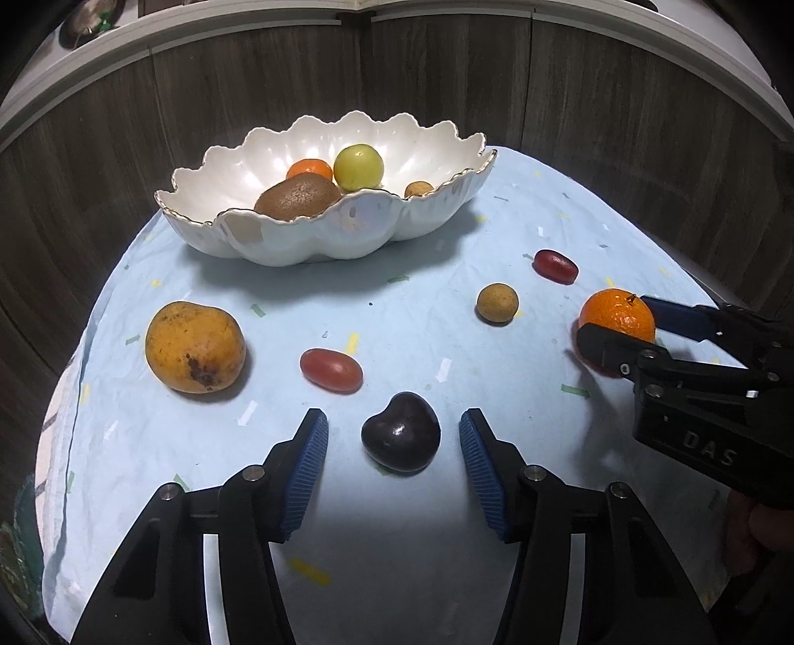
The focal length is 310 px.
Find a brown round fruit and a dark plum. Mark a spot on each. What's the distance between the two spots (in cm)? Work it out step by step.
Brown round fruit: at (497, 304), depth: about 15.3 cm
Dark plum: at (401, 433), depth: about 10.2 cm
Offset across the image: about 7.3 cm
Depth offset = 15.3 - 10.2 = 5.1 cm
Total distance = sqrt(offset across the image^2 + depth offset^2) = sqrt(7.3^2 + 5.1^2) = 8.9 cm
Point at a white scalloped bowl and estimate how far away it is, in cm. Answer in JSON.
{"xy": [308, 238], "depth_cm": 14.6}
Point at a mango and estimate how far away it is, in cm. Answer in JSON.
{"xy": [194, 347], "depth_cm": 11.3}
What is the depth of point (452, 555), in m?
0.088
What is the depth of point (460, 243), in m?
0.217
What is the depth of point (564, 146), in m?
0.369
